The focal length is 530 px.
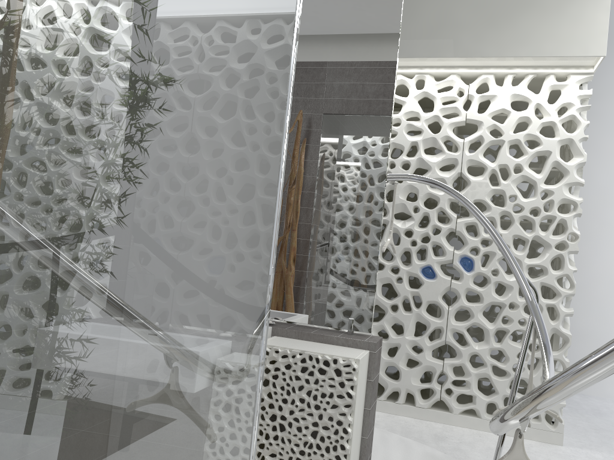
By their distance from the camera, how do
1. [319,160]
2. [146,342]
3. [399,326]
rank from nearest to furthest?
[146,342] < [319,160] < [399,326]

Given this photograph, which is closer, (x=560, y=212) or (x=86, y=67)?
(x=86, y=67)

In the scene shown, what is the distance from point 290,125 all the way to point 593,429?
422 centimetres

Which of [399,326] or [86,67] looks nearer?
[86,67]

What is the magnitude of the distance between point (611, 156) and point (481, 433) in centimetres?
395

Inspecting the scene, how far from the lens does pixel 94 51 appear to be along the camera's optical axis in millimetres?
526

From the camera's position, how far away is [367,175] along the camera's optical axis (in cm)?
269

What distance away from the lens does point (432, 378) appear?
4953 mm

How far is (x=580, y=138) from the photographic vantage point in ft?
14.7

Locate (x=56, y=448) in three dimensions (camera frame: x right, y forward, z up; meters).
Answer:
(-0.25, 0.52, -0.22)

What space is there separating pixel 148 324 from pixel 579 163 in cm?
460

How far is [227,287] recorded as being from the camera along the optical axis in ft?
2.86

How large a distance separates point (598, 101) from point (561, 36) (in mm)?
2805

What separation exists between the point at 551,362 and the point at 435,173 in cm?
228

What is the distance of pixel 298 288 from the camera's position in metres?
2.76

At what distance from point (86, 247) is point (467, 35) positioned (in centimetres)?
447

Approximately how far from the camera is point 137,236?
62cm

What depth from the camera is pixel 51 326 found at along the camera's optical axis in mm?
503

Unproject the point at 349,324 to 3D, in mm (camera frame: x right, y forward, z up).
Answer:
(211, 2655, -472)

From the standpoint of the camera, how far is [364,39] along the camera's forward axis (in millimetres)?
2739

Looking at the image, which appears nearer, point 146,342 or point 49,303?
point 49,303

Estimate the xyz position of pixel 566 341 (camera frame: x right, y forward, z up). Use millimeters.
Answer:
(2168, 4435, -928)

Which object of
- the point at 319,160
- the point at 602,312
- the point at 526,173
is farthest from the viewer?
the point at 602,312
